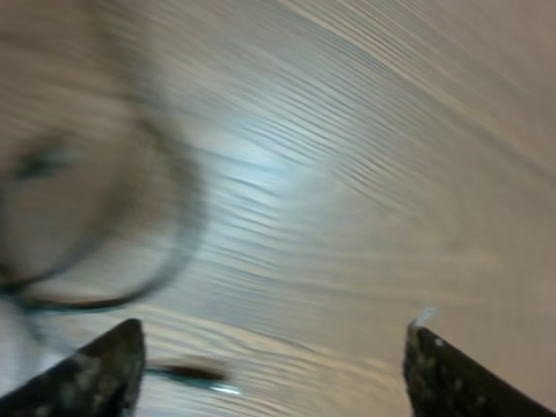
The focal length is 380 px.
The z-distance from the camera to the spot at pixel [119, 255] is 23.3cm.
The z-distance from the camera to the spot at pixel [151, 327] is 24.7cm.
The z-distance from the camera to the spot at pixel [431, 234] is 30.7cm.
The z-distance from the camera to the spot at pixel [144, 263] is 23.8cm.
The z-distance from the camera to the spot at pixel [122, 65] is 21.4cm.
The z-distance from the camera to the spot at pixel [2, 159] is 20.4cm.
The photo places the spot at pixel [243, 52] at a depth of 23.4cm.
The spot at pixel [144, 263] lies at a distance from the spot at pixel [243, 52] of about 14.6cm.
